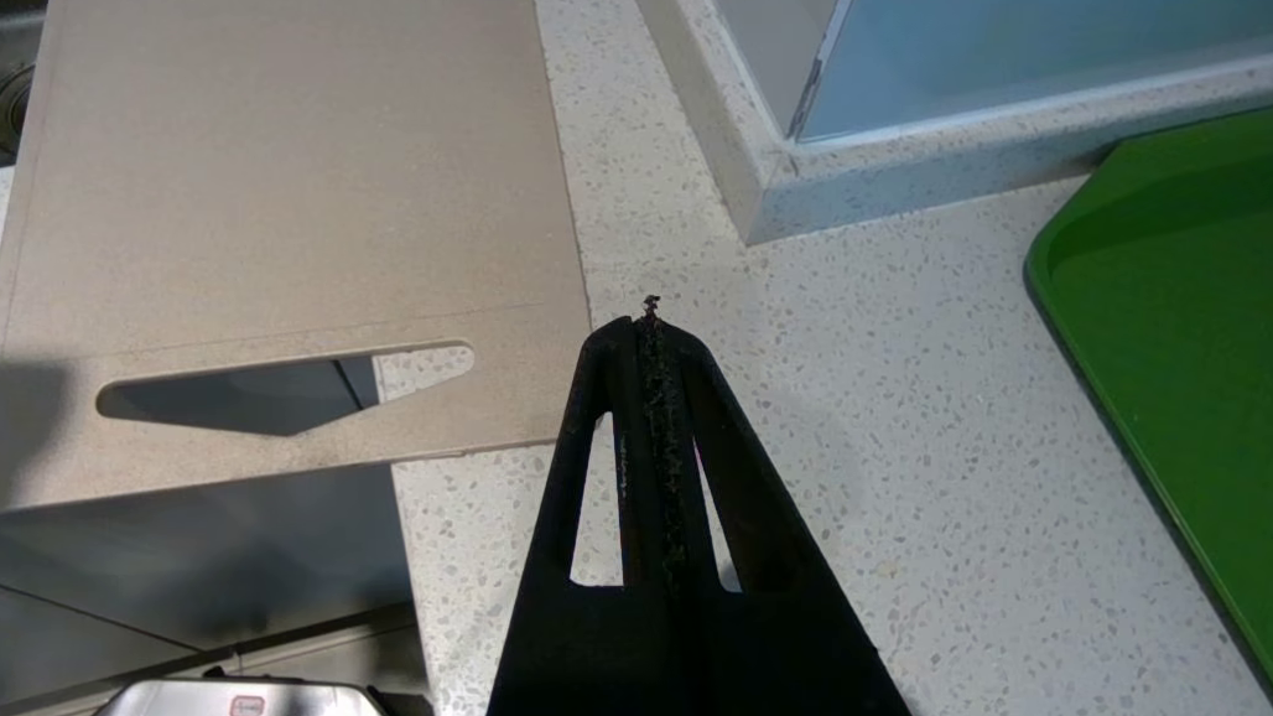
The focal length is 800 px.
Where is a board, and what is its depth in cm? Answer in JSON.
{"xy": [280, 172], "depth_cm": 36.7}
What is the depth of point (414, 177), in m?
0.366
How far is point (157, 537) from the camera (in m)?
0.609
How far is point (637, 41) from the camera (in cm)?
40.8
